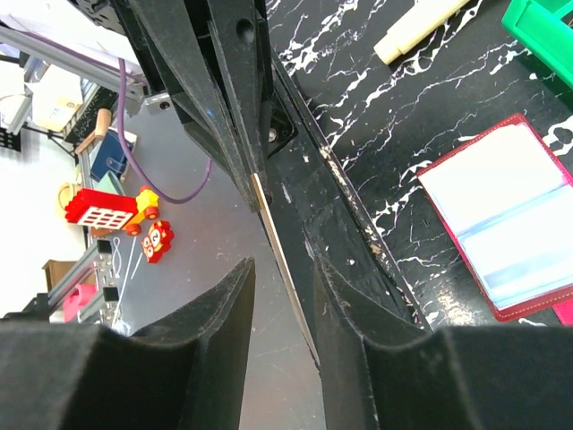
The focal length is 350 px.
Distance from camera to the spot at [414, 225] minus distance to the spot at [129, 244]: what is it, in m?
-0.337 metres
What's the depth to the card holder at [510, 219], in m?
0.297 metres
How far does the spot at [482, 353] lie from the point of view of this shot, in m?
0.032 metres
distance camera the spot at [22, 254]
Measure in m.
2.174 metres
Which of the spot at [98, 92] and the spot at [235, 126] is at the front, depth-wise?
the spot at [235, 126]
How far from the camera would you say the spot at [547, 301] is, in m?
0.276 metres
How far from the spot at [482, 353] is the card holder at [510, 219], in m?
0.317 metres
